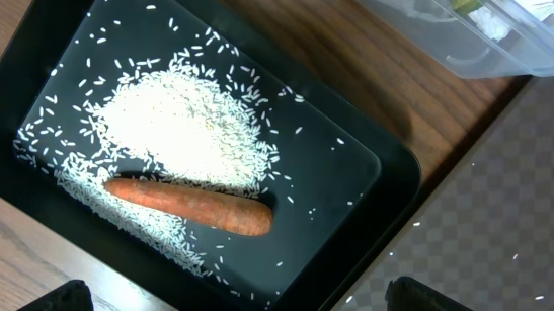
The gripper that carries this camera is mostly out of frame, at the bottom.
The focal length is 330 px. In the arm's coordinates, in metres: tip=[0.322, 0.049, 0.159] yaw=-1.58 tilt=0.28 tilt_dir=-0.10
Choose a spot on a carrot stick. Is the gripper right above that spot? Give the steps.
Carrot stick: pixel (238, 215)
Going straight down, the gripper lands at: (230, 185)
Offset right in the picture ≈ 0.006 m
Offset up in the picture ≈ -0.018 m
Picture right, in the arm's axes = (cos(yaw), sin(yaw)) = (cos(-1.58), sin(-1.58)) = (-0.009, -1.000)
Picture up, in the arm's axes = (-sin(yaw), cos(yaw)) = (1.000, -0.009)
Move = offset right * picture right + offset up * picture up = 0.006 * (-0.009, -1.000) + (-0.018) * (1.000, -0.009) = (-0.018, -0.006) m
Goal = tip + move = (0.322, 0.049) + (-0.018, -0.006) = (0.304, 0.043) m
Length of the move = sqrt((-0.018)^2 + (-0.006)^2) = 0.019 m
Lined up (within 0.02 m)? 0.019 < 0.02, so yes
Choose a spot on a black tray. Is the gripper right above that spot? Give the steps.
Black tray: pixel (362, 172)
Going straight down, the gripper lands at: (230, 185)
Offset right in the picture ≈ 0.103 m
Offset up in the picture ≈ 0.012 m
Picture right, in the arm's axes = (cos(yaw), sin(yaw)) = (cos(-1.58), sin(-1.58)) = (-0.009, -1.000)
Picture up, in the arm's axes = (-sin(yaw), cos(yaw)) = (1.000, -0.009)
Move = offset right * picture right + offset up * picture up = 0.103 * (-0.009, -1.000) + 0.012 * (1.000, -0.009) = (0.011, -0.103) m
Goal = tip + move = (0.322, 0.049) + (0.011, -0.103) = (0.333, -0.054) m
Length of the move = sqrt(0.011^2 + (-0.103)^2) = 0.104 m
Lined up (within 0.02 m)? 0.104 >= 0.02, so no
